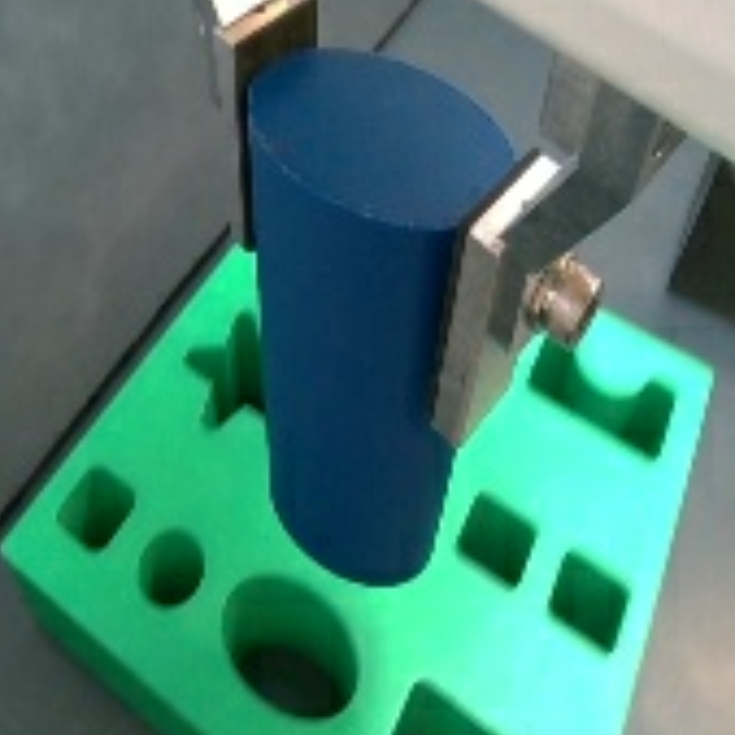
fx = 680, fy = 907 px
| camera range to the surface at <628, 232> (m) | 0.45 |
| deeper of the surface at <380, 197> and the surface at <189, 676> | surface at <189, 676> |
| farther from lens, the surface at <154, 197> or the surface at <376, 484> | surface at <154, 197> |
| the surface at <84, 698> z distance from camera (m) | 0.28 |
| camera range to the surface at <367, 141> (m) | 0.13 |
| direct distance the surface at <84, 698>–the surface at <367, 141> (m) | 0.23 |
